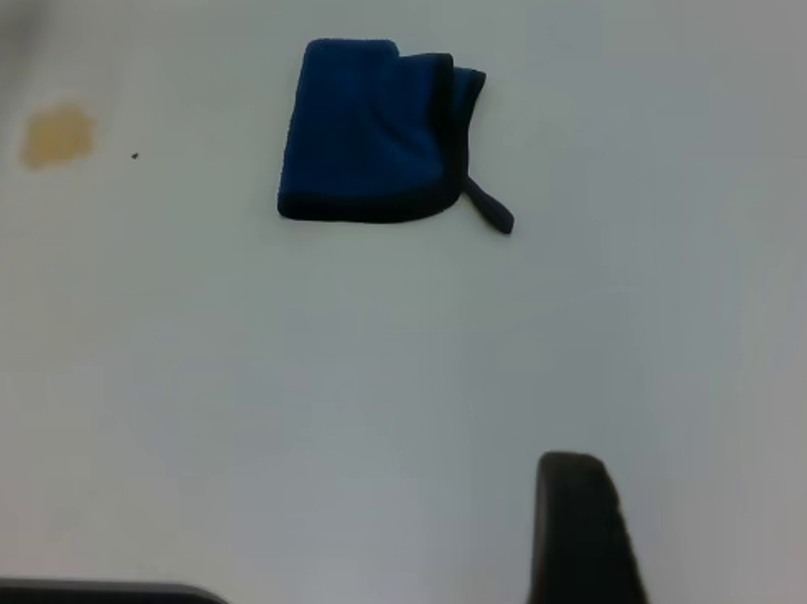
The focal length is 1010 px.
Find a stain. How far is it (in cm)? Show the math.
Location: (58, 138)
Edge pixels: (20, 148), (97, 122)
Size in pixels = sqrt((97 - 20)^2 + (148 - 122)^2) = 81 px
Actual size: about 4.6 cm
Distance from the camera = focal length * actual size / size in pixels = 1010 * 4.6 / 81 = 57.4 cm
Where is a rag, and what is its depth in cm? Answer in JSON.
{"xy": [371, 131], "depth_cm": 57.7}
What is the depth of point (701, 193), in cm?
56.1
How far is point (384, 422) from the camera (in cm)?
49.5
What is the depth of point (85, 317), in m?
0.533
